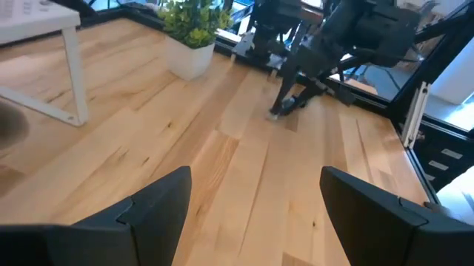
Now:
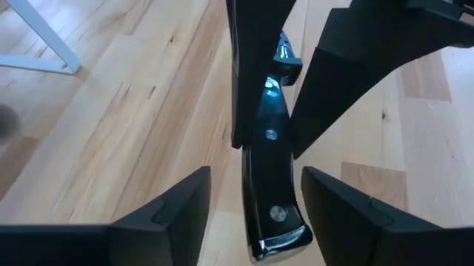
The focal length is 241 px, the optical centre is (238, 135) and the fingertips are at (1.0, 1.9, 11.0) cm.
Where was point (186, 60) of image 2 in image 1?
[178, 144]
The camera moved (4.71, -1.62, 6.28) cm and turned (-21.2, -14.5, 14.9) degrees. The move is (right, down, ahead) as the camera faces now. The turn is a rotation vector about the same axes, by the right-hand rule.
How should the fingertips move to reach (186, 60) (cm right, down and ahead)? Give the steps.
Match in image 1: (178, 144)
Lens distortion: small
Without the rotation = (178, 144) rotated by (21.2, 14.5, -14.9) degrees = (231, 61)
Disparity in x = 231 - 186 = 45 px
Pixels from centre = 231 - 238 = -7 px
Depth = (focal length * move right - pixels from centre * move ahead) / disparity = (241 * 4.71 - (-7) * 6.28) / 45 = (1135.11 - (-43.96)) / 45 = 1179.07 / 45 = 26.2 cm
Right of the camera = (x - centre x) * depth / focal length = (186 - 238) * 26.2 / 241 = -5.7 cm
Down from the camera = (y - centre y) * depth / focal length = (60 - 135) * 26.2 / 241 = -8.2 cm
From the fingertips = (right, down, depth) - fingertips = (-5.7, -8.2, 26.2) - (1.0, 1.9, 11.0) = (-6.7, -10.1, 15.2) cm
Between the fingers? no
